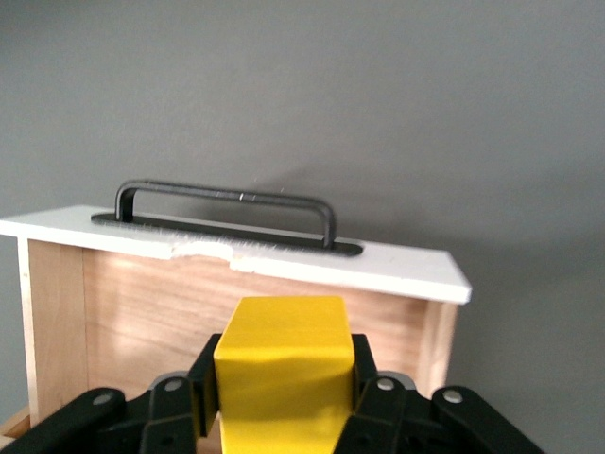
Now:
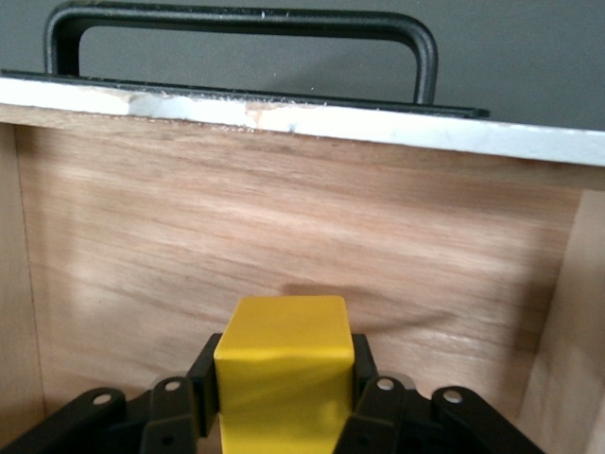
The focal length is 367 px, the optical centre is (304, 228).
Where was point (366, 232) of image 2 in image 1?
hidden
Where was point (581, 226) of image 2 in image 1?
[430, 303]
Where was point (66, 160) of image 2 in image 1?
[116, 255]
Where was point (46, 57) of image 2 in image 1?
[116, 208]
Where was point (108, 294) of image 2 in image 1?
[140, 343]
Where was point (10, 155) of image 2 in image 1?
[78, 253]
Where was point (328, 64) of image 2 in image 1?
[292, 175]
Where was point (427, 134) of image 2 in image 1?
[319, 276]
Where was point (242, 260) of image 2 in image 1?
hidden
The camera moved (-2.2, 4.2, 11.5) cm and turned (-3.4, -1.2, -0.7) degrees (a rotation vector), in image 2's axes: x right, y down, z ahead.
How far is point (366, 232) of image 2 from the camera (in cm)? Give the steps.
In image 1: hidden, so can't triangulate
Estimated depth ≈ 18.4 cm
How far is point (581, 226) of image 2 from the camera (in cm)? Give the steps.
In image 1: (430, 303)
Lens distortion: small
With the camera's turn undone = (430, 303) rotated by (3.4, 1.2, 0.7) degrees = (436, 283)
Parallax in x = 436 - 581 = -145 px
Pixels from centre = 436 - 304 = 132 px
Depth = (focal length * move right - pixels from centre * move ahead) / parallax = (367 * (-2.2) - 132 * 11.5) / (-145) = (-807.4 - 1518) / (-145) = -2325.4 / (-145) = 16.0 cm
